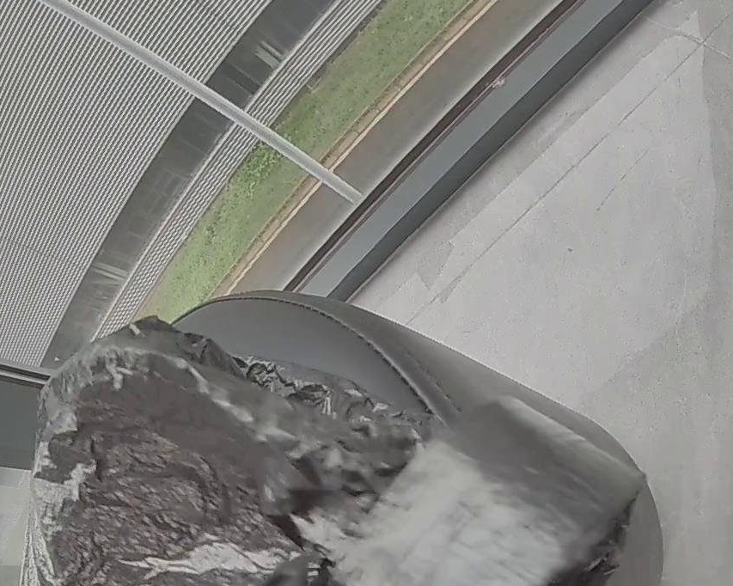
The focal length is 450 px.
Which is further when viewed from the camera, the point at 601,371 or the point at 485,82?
the point at 485,82

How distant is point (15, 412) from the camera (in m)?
0.609

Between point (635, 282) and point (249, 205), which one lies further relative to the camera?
point (249, 205)

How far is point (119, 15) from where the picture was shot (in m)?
0.465

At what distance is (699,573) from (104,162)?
35.55 inches

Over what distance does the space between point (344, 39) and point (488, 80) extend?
0.243 m

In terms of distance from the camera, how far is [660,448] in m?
0.418

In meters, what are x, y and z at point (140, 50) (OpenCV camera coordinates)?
(-0.286, -0.317, 0.499)

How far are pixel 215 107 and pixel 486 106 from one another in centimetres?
40.8

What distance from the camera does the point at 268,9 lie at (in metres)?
0.542

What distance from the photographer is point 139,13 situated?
47.5 cm

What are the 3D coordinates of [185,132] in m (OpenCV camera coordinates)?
(-0.260, -0.235, 0.603)

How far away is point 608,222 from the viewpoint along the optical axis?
0.539 m

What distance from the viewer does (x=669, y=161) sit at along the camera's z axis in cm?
50.9

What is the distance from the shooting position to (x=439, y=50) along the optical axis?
0.651 metres

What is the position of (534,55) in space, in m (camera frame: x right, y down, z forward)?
(0.263, -0.379, 0.641)

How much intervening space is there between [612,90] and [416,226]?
36.9 cm

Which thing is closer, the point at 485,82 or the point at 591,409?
the point at 591,409

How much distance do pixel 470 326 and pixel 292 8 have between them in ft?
1.660

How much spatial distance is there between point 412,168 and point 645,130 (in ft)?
1.173

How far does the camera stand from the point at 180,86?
556 mm
